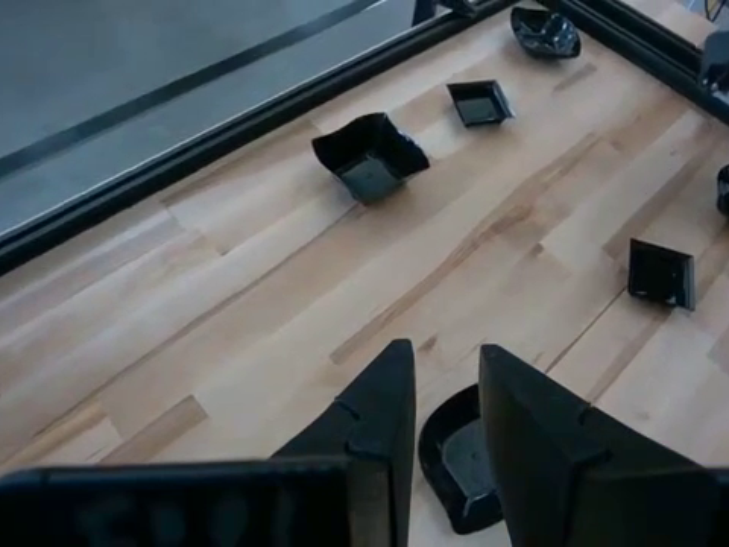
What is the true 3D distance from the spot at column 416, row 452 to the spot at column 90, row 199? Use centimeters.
35.1
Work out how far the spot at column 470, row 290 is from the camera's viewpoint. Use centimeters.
43.3
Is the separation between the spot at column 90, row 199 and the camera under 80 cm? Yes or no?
yes
